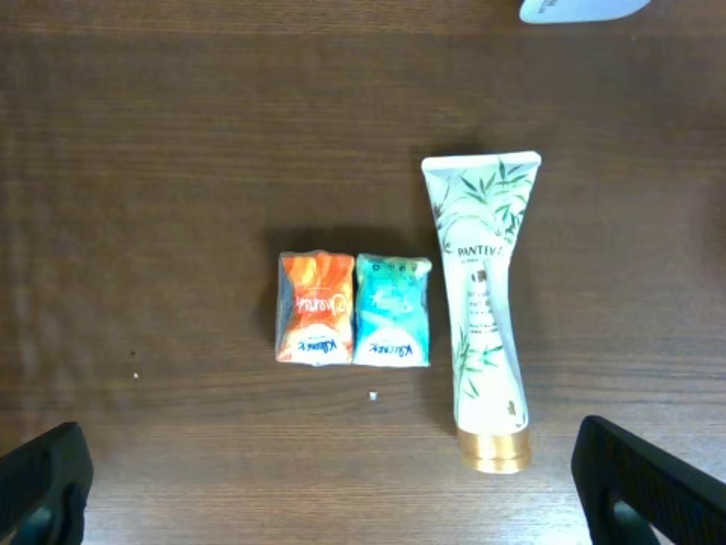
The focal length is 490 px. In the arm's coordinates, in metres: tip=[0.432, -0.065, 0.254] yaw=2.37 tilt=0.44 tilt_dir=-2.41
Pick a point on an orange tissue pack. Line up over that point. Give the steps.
Orange tissue pack: at (315, 289)
Going straight down, the gripper lands at: (325, 317)
Offset right in the picture ≈ -0.006 m
Offset up in the picture ≈ 0.019 m
Picture right, in the arm's axes = (cos(yaw), sin(yaw)) = (cos(2.37), sin(2.37)) = (-0.717, 0.697)
Picture up, in the arm's axes = (-sin(yaw), cos(yaw)) = (-0.697, -0.717)
Move = offset right · picture right + offset up · picture up = -0.006 · (-0.717, 0.697) + 0.019 · (-0.697, -0.717) = (-0.009, -0.018) m
New position = tip + move = (0.432, -0.065) + (-0.009, -0.018) = (0.423, -0.083) m
Length of the move = √((-0.009)² + (-0.018)²) = 0.02012 m
Already lined up (within 0.02 m)? 0.02012 ≥ 0.02, so no
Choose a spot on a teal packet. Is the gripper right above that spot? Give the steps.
Teal packet: at (392, 277)
Going straight down, the gripper lands at: (325, 317)
Offset right in the picture ≈ 0.044 m
Offset up in the picture ≈ 0.028 m
Picture right, in the arm's axes = (cos(yaw), sin(yaw)) = (cos(2.37), sin(2.37)) = (-0.717, 0.697)
Picture up, in the arm's axes = (-sin(yaw), cos(yaw)) = (-0.697, -0.717)
Move = offset right · picture right + offset up · picture up = 0.044 · (-0.717, 0.697) + 0.028 · (-0.697, -0.717) = (-0.051, 0.011) m
New position = tip + move = (0.432, -0.065) + (-0.051, 0.011) = (0.381, -0.054) m
Length of the move = √((-0.051)² + 0.011²) = 0.052 m
Lined up (within 0.02 m)? 0.052 ≥ 0.02, so no
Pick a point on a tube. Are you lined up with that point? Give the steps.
Tube: at (480, 183)
Going straight down, the gripper lands at: (325, 317)
Offset right in the picture ≈ 0.102 m
Offset up in the picture ≈ 0.089 m
Picture right, in the arm's axes = (cos(yaw), sin(yaw)) = (cos(2.37), sin(2.37)) = (-0.717, 0.697)
Picture up, in the arm's axes = (-sin(yaw), cos(yaw)) = (-0.697, -0.717)
Move = offset right · picture right + offset up · picture up = 0.102 · (-0.717, 0.697) + 0.089 · (-0.697, -0.717) = (-0.135, 0.007) m
New position = tip + move = (0.432, -0.065) + (-0.135, 0.007) = (0.297, -0.058) m
Length of the move = √((-0.135)² + 0.007²) = 0.135 m
Lined up (within 0.02 m)? 0.135 ≥ 0.02, so no
